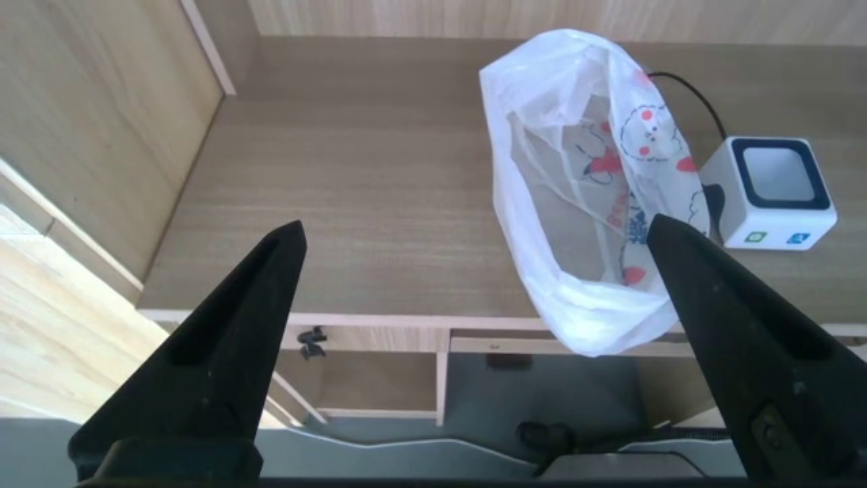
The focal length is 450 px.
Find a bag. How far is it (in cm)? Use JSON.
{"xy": [589, 190], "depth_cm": 53.8}
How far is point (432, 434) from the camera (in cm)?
107.5
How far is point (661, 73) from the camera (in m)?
0.66
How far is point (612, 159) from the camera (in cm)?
55.6
